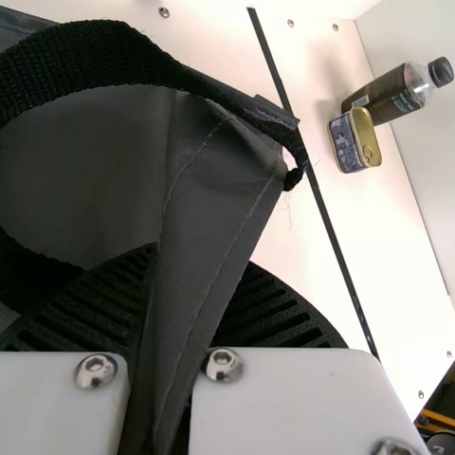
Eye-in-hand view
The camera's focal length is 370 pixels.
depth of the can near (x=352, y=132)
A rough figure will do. 60 centimetres.
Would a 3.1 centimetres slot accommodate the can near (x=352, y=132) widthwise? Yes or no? No.
